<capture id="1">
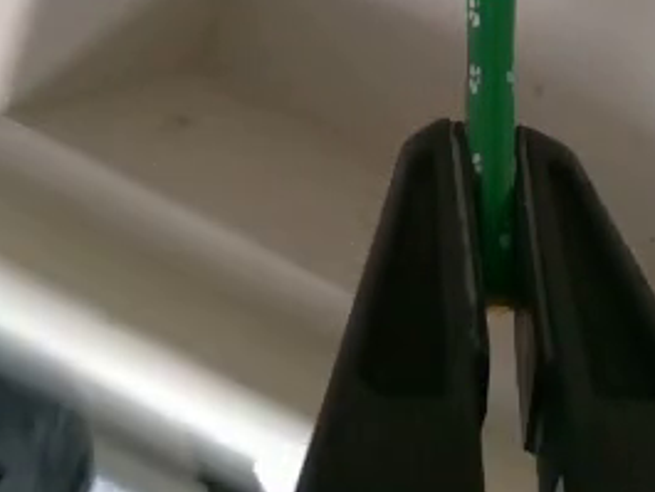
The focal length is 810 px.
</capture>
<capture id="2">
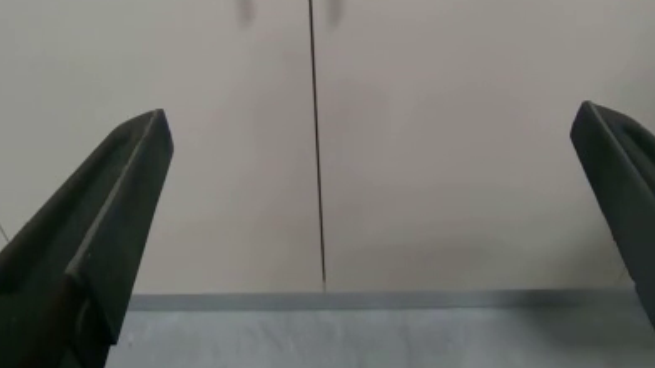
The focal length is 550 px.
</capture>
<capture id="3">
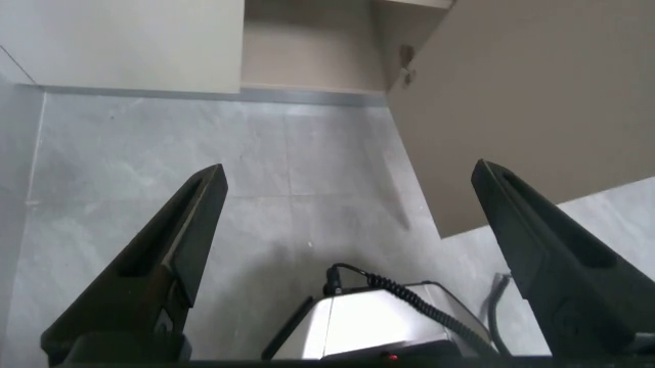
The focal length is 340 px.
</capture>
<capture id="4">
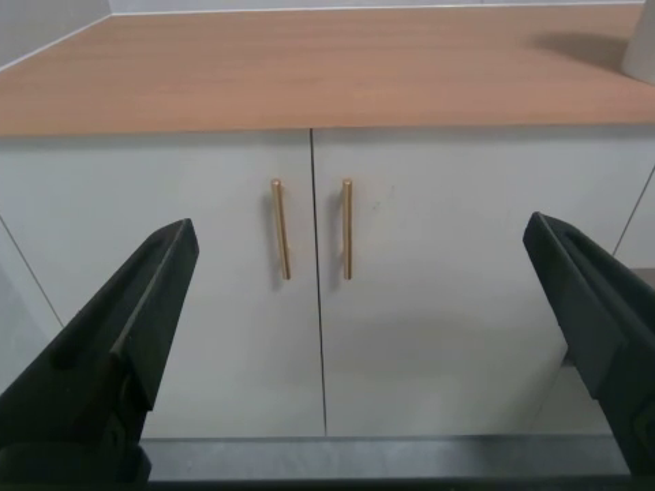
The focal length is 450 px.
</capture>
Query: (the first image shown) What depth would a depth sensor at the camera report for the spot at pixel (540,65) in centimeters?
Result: 32.3 cm.
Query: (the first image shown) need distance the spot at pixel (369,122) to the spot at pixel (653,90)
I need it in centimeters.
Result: 12.0 cm.
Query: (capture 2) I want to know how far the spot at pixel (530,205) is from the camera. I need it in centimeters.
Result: 62.2 cm.
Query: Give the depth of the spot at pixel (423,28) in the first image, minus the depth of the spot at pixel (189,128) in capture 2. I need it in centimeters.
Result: -21.5 cm.
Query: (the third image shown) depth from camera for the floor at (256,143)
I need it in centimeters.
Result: 82.8 cm.
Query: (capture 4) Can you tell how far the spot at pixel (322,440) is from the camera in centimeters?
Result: 93.6 cm.
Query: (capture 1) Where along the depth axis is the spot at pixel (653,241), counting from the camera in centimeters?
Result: 33.6 cm.
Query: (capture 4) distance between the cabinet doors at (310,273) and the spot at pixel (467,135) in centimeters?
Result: 25.3 cm.
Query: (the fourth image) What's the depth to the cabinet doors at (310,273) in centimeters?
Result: 58.1 cm.
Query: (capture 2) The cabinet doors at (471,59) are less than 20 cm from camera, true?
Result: No.
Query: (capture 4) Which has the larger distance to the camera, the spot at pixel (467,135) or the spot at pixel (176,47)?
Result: The spot at pixel (176,47).
